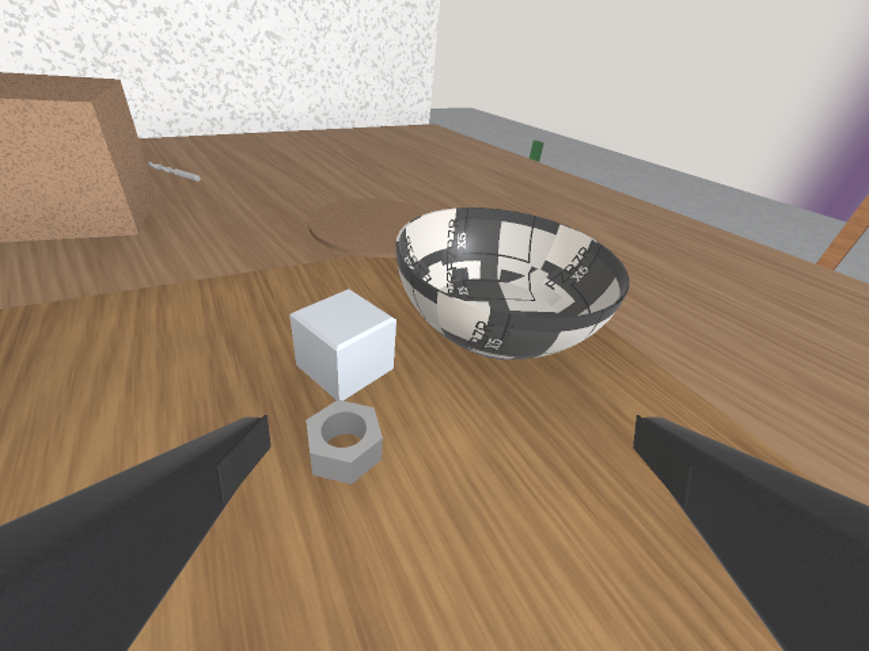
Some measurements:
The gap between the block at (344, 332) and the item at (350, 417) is 9 millimetres.
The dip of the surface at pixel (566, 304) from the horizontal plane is 48 degrees.
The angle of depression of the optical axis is 37 degrees.
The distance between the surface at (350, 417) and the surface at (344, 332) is 34 millimetres.
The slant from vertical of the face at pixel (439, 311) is 15 degrees.
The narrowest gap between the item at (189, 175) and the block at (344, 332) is 263 millimetres.
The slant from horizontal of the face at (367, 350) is 90 degrees.
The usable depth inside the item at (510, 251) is 41 millimetres.
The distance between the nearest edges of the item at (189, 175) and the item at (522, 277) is 244 millimetres.
